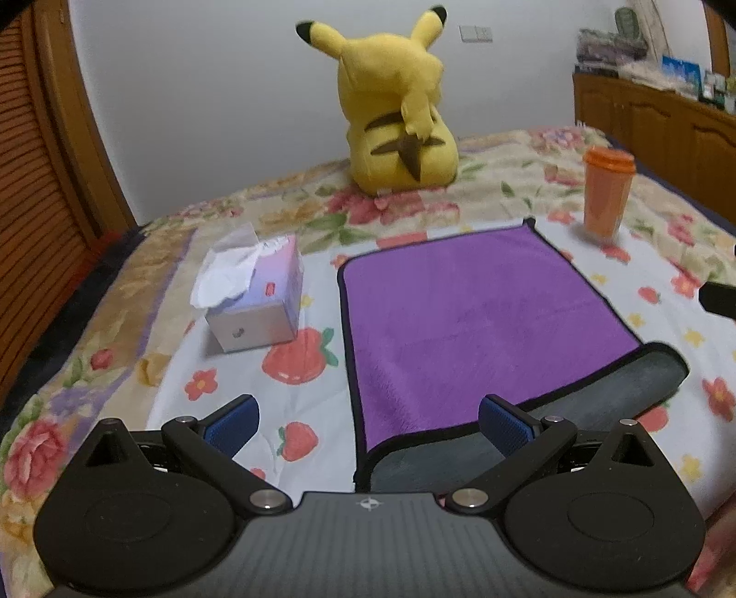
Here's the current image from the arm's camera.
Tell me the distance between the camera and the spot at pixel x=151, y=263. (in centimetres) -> 60.2 centimetres
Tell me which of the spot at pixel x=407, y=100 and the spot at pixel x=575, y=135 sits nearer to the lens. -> the spot at pixel x=407, y=100
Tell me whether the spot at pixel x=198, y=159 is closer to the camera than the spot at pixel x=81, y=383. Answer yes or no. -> no
